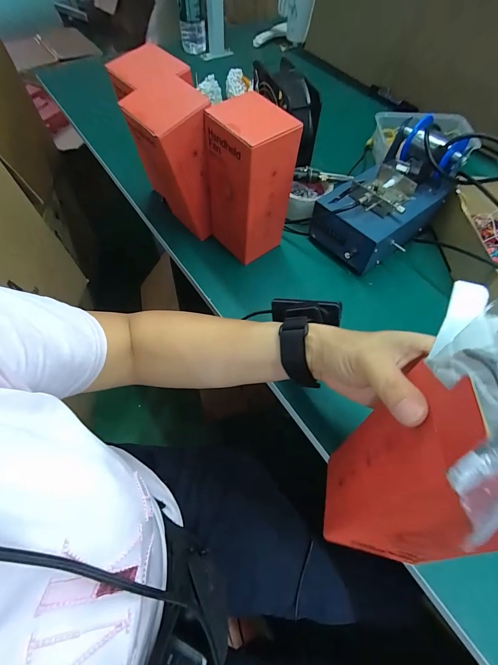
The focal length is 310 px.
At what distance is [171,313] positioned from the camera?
34.2cm

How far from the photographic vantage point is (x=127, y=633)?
186 mm

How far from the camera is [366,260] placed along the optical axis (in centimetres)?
44.0

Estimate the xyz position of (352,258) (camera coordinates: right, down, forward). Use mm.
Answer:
(150, -106, 448)

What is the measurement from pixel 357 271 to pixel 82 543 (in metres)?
0.438

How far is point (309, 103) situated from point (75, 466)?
550mm

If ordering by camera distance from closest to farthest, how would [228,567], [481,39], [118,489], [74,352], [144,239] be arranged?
[118,489], [74,352], [228,567], [481,39], [144,239]

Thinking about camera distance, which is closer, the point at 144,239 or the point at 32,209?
the point at 32,209

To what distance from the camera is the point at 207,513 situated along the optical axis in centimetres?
42.3

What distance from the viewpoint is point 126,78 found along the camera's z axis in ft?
1.221

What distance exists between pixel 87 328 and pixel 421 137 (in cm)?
49.5

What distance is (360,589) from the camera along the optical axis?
1.322ft

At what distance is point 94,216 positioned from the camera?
127.7cm

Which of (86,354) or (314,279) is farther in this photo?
(314,279)

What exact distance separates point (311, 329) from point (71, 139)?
1165mm

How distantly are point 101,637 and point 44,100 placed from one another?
1.599 meters

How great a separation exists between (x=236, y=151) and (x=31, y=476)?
33.7 cm

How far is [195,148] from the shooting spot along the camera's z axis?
36.6 centimetres

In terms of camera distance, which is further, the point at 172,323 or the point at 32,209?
the point at 32,209

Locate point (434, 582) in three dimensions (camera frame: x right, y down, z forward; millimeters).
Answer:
(176, 236, 294)

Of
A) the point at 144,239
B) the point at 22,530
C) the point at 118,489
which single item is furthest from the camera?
the point at 144,239

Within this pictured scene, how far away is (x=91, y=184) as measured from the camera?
1.174 metres

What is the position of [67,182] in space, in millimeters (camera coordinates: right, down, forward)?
(-678, -558, 1157)
